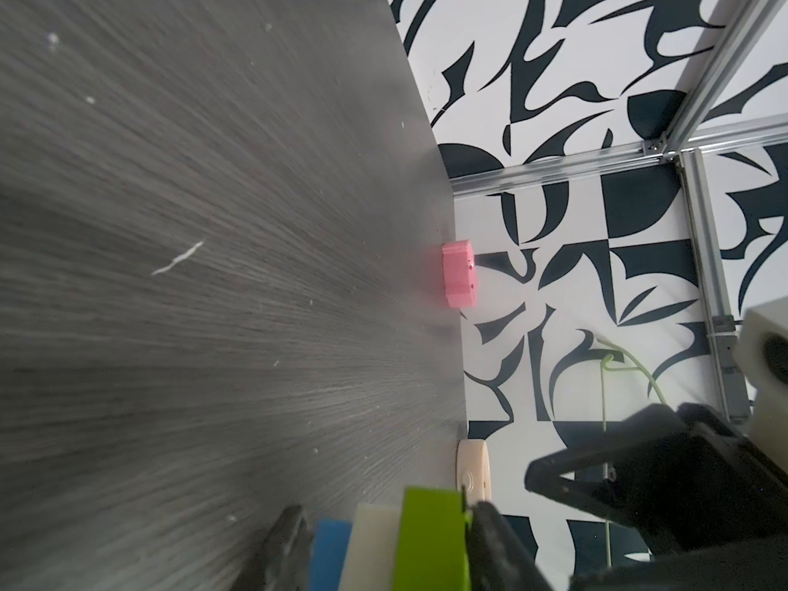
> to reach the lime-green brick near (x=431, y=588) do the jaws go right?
Yes.
